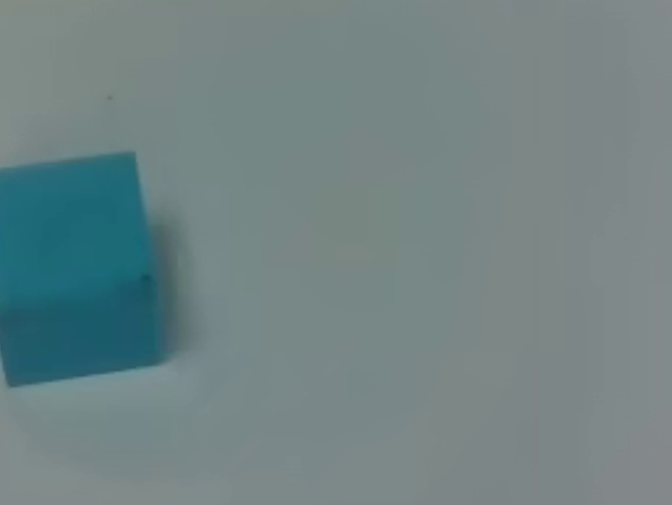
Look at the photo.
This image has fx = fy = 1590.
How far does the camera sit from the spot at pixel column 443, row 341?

Around 16 inches.

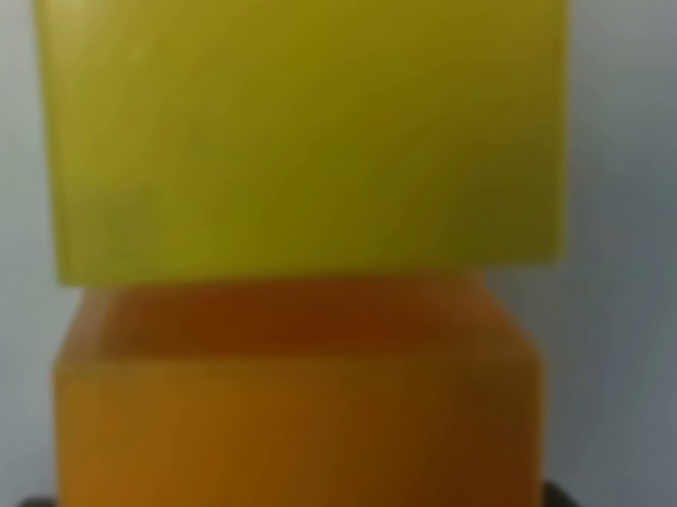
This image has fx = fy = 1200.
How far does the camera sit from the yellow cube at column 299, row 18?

Around 3 inches.

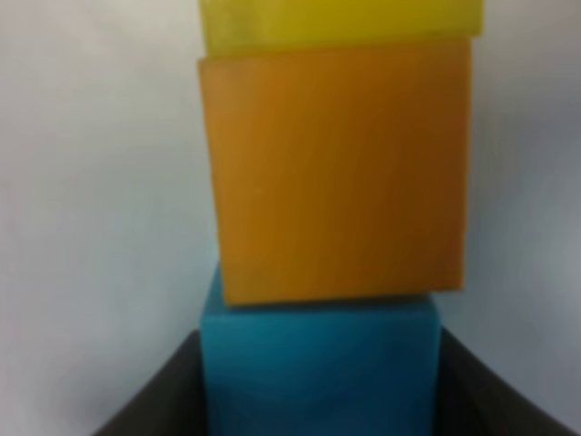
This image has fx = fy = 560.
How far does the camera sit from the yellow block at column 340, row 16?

Around 3 inches.

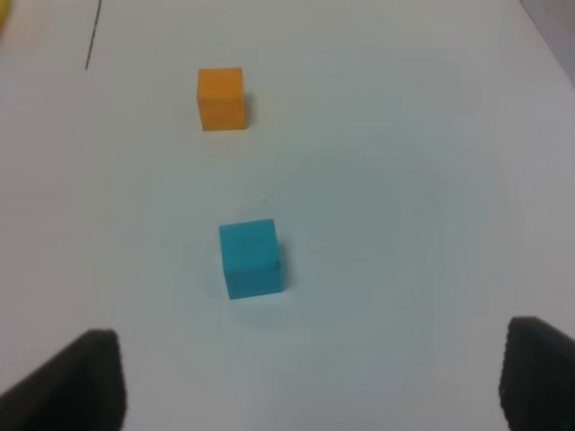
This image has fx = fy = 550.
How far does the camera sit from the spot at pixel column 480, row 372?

Around 14 inches.

